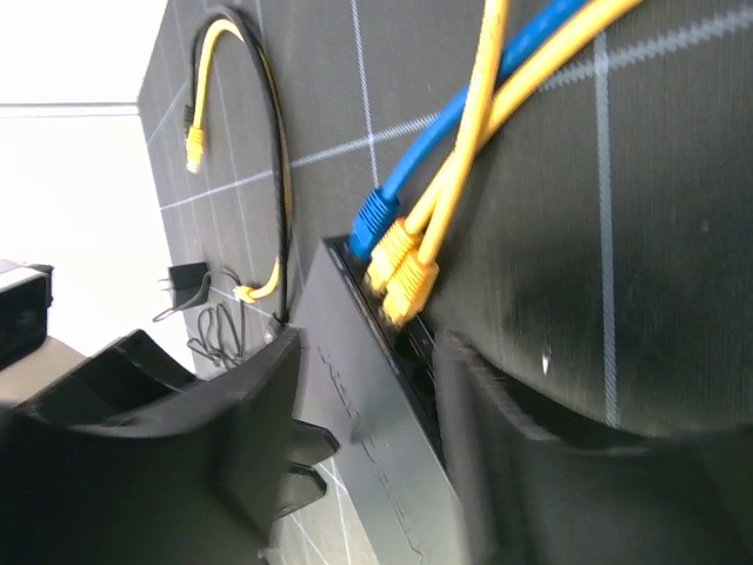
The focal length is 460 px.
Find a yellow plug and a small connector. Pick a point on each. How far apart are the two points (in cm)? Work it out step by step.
Yellow plug: at (408, 288), depth ≈ 16.3 cm
Small connector: at (378, 212), depth ≈ 17.4 cm
Offset in the image plane ≈ 3.1 cm
Depth offset = 17.4 − 16.3 = 1.1 cm
Straight-line distance = √(offset in the image plane² + depth offset²) = √(3.1² + 1.1²) = 3.3 cm
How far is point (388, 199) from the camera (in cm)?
17.2
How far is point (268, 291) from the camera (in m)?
0.34
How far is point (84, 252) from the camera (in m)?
0.81
